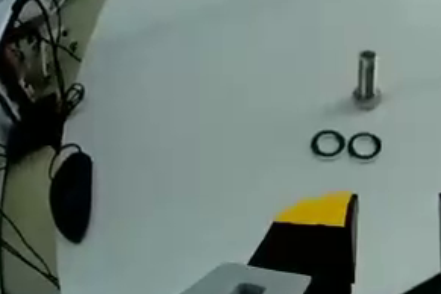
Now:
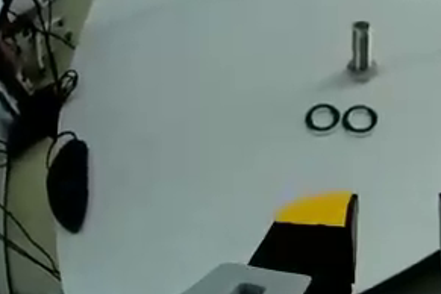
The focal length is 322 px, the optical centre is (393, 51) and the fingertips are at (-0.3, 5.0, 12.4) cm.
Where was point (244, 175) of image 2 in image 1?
[249, 195]
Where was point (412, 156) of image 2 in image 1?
[416, 182]
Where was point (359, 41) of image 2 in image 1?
[365, 70]
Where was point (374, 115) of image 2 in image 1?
[378, 142]
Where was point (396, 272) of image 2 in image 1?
[398, 293]
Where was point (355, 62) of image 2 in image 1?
[360, 90]
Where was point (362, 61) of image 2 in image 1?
[368, 89]
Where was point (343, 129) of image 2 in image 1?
[348, 155]
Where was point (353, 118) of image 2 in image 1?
[358, 145]
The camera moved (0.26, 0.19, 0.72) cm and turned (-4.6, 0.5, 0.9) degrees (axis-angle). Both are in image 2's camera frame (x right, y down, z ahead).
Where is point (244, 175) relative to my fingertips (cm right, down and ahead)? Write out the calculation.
In image 1: (249, 195)
Lens distortion: too large to triangulate
Depth by eye ~ 26.0 cm
Right of the camera ~ -13.8 cm
Down from the camera ~ 11.5 cm
Offset = (right, down, depth) - fingertips = (-13.8, 11.5, 26.0) - (-0.3, 5.0, 12.4) = (-13.5, 6.5, 13.6) cm
If I closed now, would that point be between the fingertips? no
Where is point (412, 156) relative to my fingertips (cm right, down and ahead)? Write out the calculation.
In image 1: (416, 182)
Lens distortion: small
Without the rotation = (416, 182) rotated by (4.6, -0.5, -0.9) degrees = (414, 152)
Shift in y = 152 - 156 = -4 px, too small to triangulate
Depth by eye ~ 29.0 cm
Right of the camera ~ 1.8 cm
Down from the camera ~ 9.9 cm
Offset = (right, down, depth) - fingertips = (1.8, 9.9, 29.0) - (-0.3, 5.0, 12.4) = (2.1, 4.9, 16.6) cm
If I closed now, would that point be between the fingertips? no
